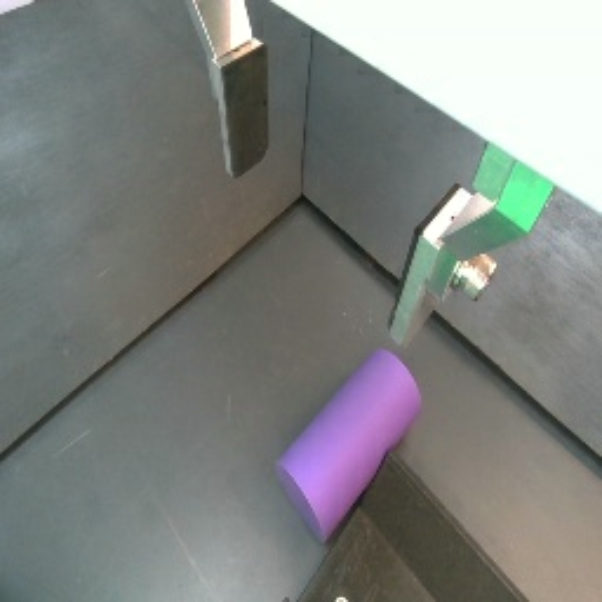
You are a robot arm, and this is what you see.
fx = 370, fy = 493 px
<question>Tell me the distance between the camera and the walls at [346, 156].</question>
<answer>The range from the camera to the walls at [346, 156] is 38.2 cm.</answer>
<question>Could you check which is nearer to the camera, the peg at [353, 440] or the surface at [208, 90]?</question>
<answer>Of the peg at [353, 440] and the surface at [208, 90], the lower depth value goes to the peg at [353, 440].</answer>
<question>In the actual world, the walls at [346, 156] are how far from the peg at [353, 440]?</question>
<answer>Straight-line distance, the walls at [346, 156] to the peg at [353, 440]: 23.1 cm.</answer>
